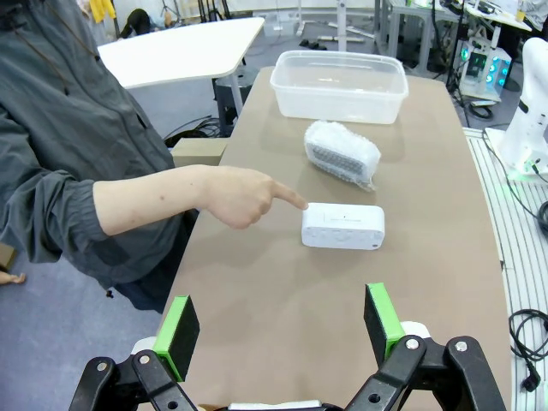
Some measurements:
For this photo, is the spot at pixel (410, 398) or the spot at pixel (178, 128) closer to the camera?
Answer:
The spot at pixel (410, 398)
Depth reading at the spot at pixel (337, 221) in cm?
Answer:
Around 48.5 centimeters
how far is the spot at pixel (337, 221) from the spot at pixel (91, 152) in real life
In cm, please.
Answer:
Around 42.6 centimeters
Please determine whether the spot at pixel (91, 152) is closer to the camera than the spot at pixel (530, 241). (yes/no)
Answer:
Yes
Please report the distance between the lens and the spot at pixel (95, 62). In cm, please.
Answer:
Around 46.1 centimeters
